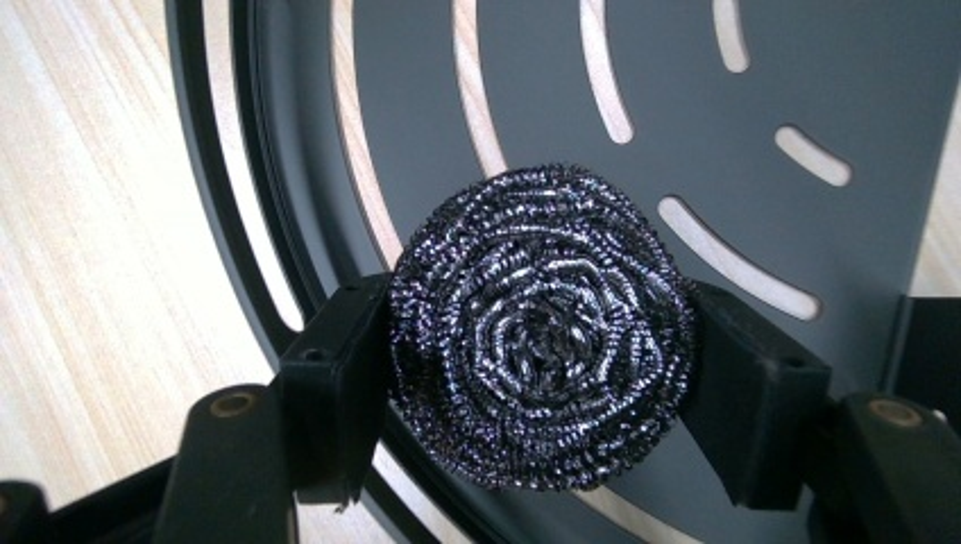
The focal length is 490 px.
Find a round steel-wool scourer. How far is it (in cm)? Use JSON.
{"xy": [542, 329], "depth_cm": 7.2}
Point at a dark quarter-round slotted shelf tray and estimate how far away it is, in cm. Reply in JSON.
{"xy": [794, 125], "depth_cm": 14.8}
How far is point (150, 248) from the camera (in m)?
0.165
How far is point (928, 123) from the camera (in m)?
0.145
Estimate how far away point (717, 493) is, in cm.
14.8
